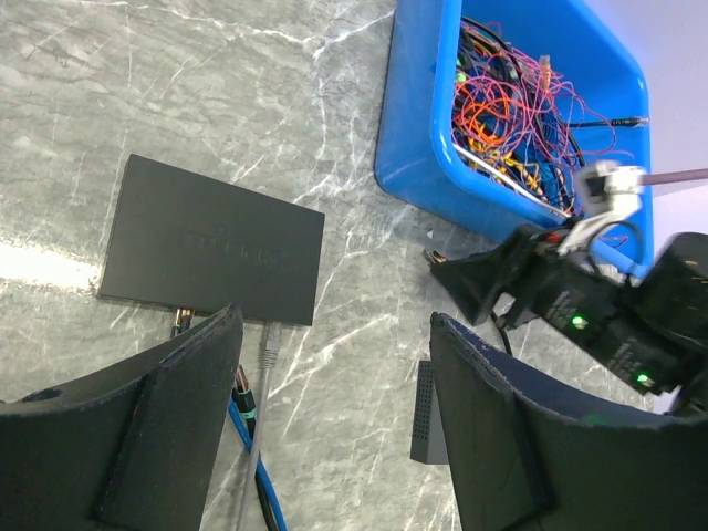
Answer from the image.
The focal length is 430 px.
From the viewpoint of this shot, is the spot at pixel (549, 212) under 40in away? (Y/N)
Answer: Y
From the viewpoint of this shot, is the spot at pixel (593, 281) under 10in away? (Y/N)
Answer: N
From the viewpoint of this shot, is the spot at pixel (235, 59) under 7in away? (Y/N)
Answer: N
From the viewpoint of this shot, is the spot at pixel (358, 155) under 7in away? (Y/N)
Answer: N
